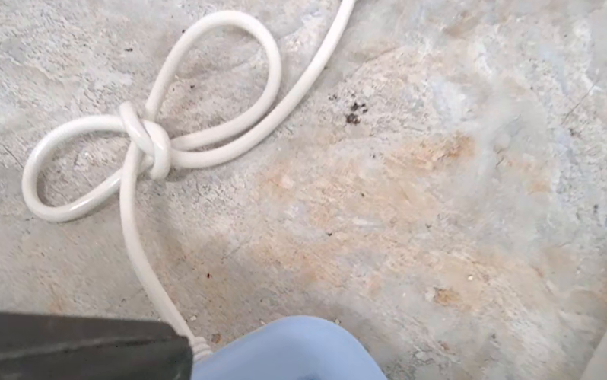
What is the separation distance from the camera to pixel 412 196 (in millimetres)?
217

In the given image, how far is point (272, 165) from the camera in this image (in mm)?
227

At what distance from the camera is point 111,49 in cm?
26.5

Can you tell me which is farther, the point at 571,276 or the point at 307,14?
the point at 307,14

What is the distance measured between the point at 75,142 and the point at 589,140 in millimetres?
222

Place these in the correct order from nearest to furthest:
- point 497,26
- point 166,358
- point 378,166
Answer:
point 166,358 → point 378,166 → point 497,26

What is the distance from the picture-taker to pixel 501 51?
25.2 centimetres

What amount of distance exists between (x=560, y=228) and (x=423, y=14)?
11.4 cm

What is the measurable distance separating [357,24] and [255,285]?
13.1 centimetres

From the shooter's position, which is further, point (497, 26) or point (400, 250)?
point (497, 26)

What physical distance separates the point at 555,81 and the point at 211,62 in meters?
0.153

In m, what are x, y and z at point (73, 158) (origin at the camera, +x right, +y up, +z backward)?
(-0.107, 0.013, -0.233)

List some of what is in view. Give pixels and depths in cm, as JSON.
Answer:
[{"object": "blue power strip", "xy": [335, 370], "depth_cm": 13.0}]

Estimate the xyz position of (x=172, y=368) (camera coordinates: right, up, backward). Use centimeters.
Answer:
(-2.4, -3.0, -8.6)

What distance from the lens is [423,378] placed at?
0.180 m

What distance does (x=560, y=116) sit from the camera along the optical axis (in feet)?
0.767

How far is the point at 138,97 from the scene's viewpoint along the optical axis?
249 mm

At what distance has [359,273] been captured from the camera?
0.201 meters
